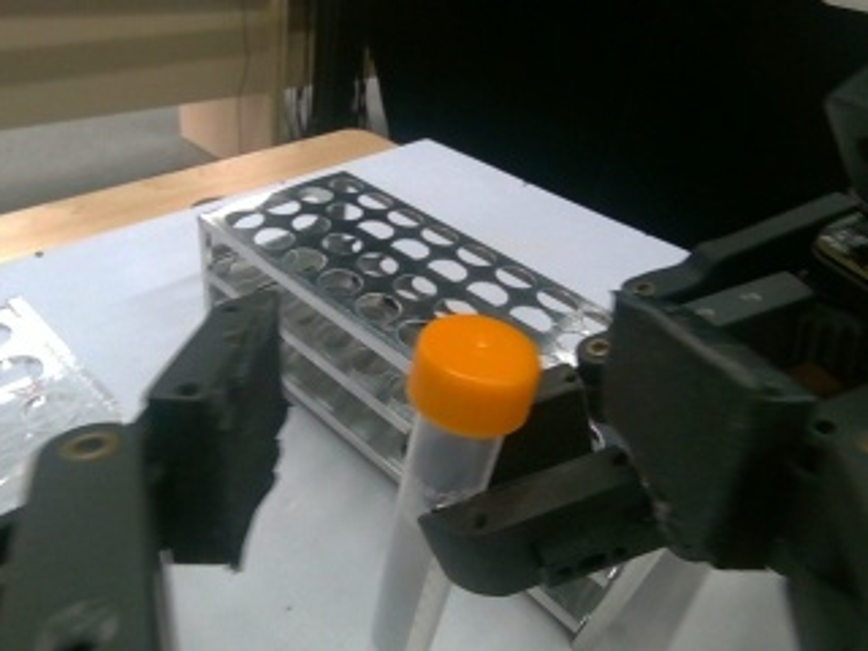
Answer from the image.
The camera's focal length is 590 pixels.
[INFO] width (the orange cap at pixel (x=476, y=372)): 2 cm
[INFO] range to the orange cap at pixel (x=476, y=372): 9 cm
